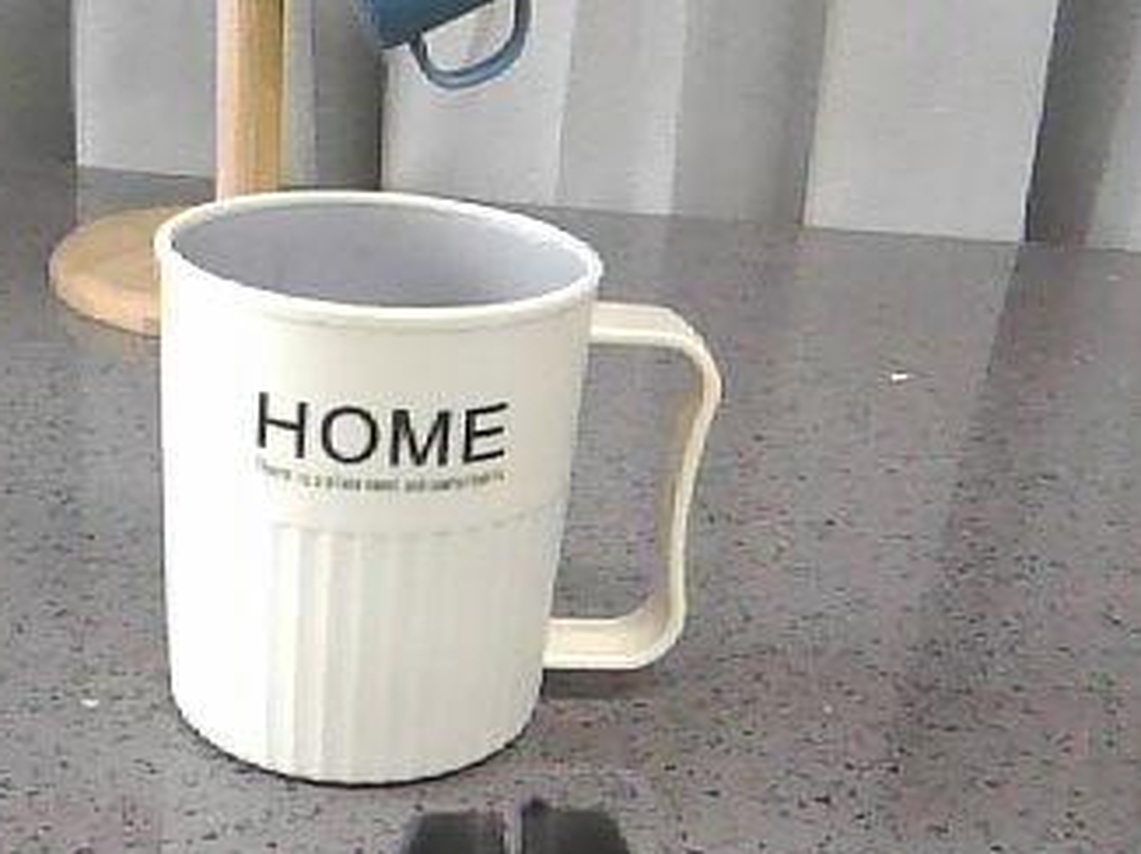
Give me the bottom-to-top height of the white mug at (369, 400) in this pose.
approximately 9.7 cm
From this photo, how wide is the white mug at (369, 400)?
approximately 10.3 cm
